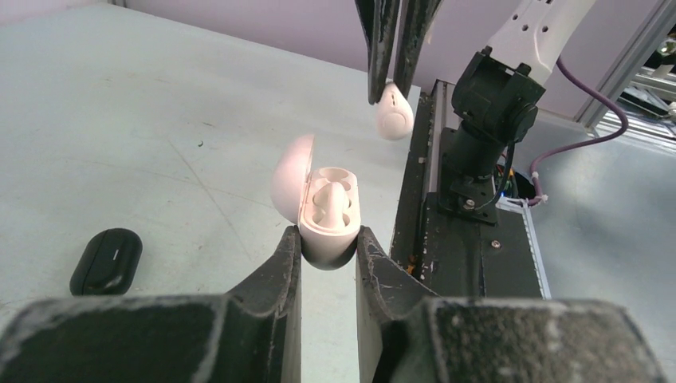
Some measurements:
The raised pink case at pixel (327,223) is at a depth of 12.8 cm.
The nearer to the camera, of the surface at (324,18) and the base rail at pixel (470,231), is the base rail at pixel (470,231).
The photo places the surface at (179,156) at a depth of 39.8 cm.
